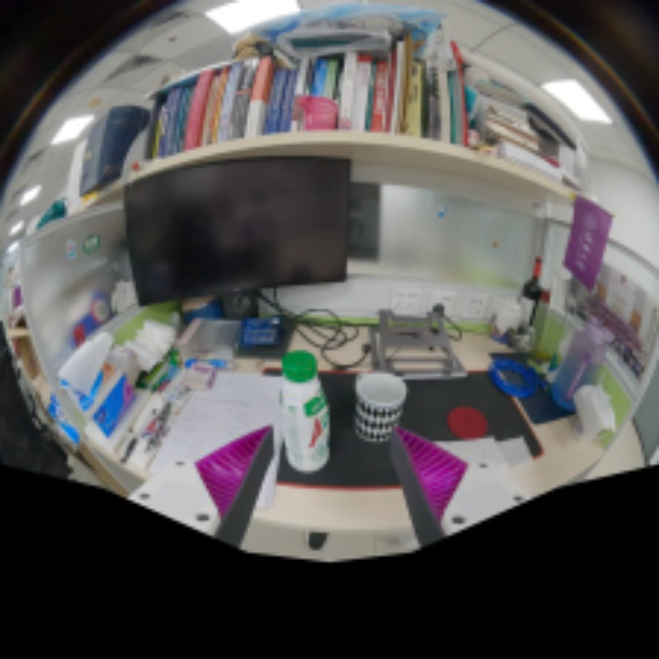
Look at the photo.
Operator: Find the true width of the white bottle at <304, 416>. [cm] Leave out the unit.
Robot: 5.7
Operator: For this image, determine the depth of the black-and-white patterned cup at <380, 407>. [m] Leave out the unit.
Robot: 0.366
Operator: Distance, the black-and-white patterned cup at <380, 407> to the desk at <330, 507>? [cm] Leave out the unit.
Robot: 16.9
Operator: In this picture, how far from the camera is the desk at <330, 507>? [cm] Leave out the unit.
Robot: 30.1
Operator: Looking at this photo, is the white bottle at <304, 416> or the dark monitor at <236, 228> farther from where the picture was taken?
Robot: dark monitor
